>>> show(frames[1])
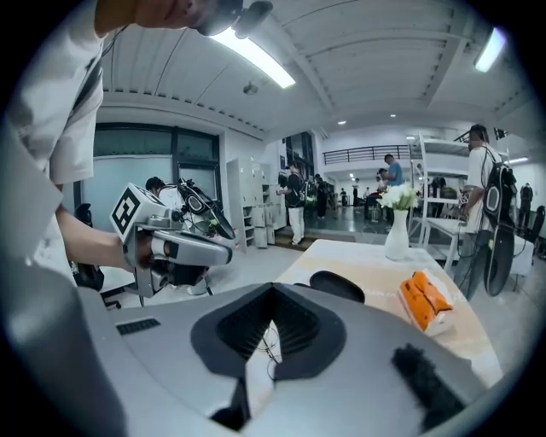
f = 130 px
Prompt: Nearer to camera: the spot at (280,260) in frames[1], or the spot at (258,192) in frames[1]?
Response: The nearer one is the spot at (280,260) in frames[1].

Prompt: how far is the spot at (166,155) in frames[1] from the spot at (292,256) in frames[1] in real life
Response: My estimate is 3.0 m.

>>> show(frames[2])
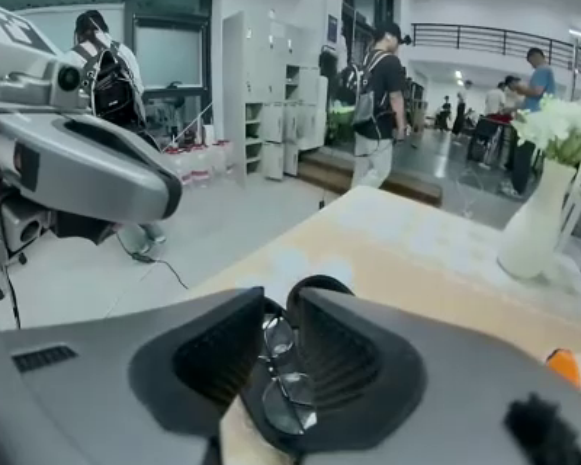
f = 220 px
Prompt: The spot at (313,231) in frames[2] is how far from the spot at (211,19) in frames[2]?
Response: I'd say 2.8 m.

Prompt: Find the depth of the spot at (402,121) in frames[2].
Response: Its depth is about 1.3 m.

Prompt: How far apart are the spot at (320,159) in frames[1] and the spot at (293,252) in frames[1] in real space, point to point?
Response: approx 4.3 m

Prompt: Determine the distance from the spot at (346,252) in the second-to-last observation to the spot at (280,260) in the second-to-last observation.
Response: Somewhere around 1.7 m.

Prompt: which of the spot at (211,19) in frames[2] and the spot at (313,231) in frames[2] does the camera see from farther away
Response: The spot at (211,19) in frames[2], it's more distant.

